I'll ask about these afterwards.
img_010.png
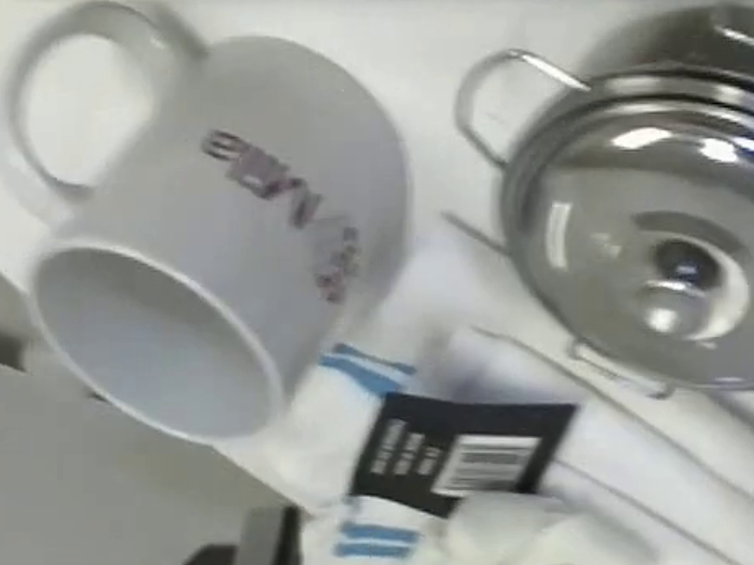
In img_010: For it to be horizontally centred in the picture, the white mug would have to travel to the right.
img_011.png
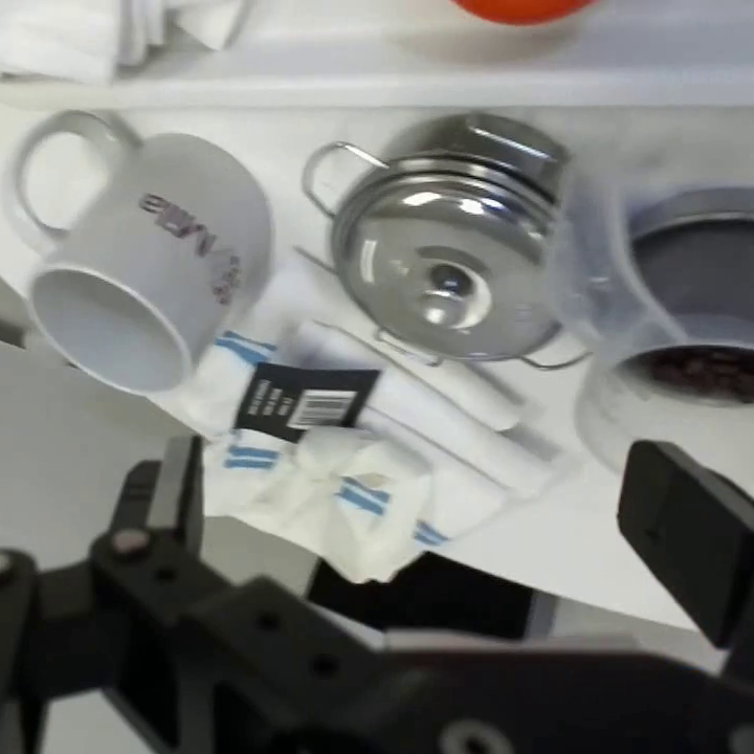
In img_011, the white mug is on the left.
